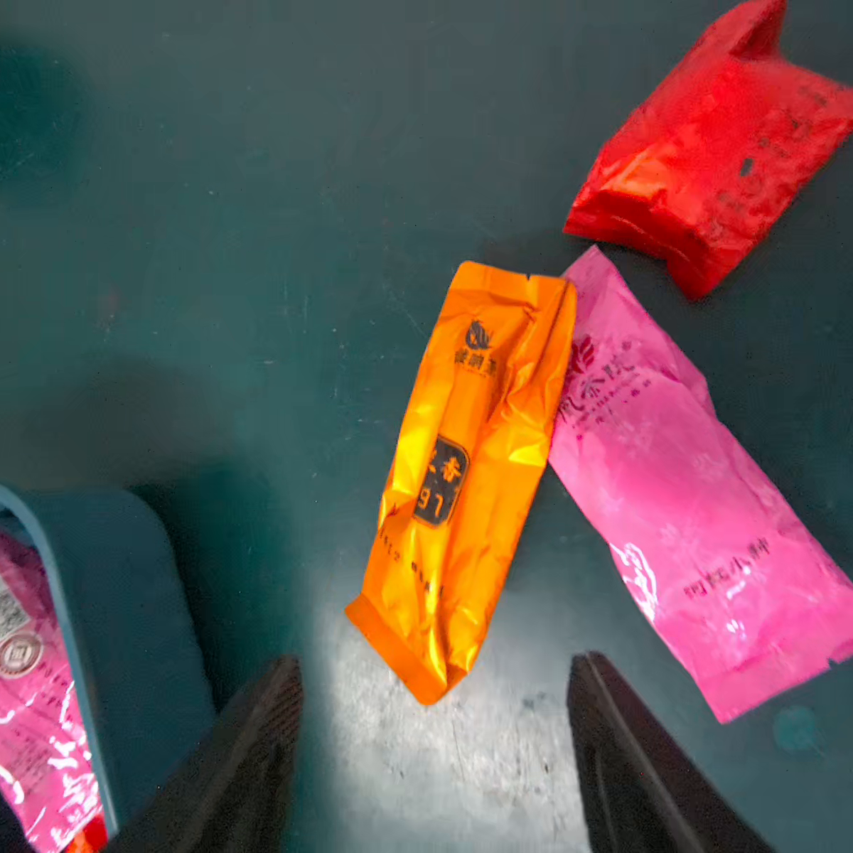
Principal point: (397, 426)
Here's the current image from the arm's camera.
Prompt: Give the orange-yellow sachet's location relative to the fingertip point as (x, y, z) in cm; axes follow the camera with x right, y forward, z up.
Response: 2.2, 6.4, 4.4

